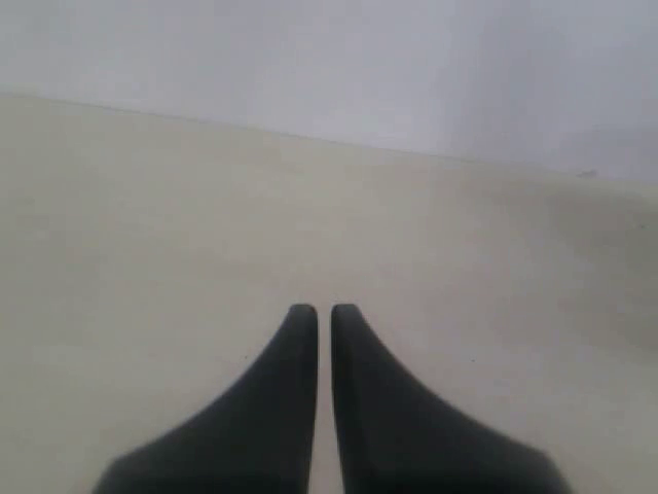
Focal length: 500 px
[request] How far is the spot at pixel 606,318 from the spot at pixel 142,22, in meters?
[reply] 0.564 m
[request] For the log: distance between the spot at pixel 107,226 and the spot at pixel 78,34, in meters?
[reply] 0.288 m
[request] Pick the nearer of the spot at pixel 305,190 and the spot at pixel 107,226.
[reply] the spot at pixel 107,226
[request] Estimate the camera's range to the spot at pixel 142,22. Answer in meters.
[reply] 0.579 m
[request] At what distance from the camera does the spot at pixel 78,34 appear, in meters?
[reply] 0.589 m
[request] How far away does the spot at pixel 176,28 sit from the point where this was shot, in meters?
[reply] 0.582 m
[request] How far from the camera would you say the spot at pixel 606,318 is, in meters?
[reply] 0.441 m
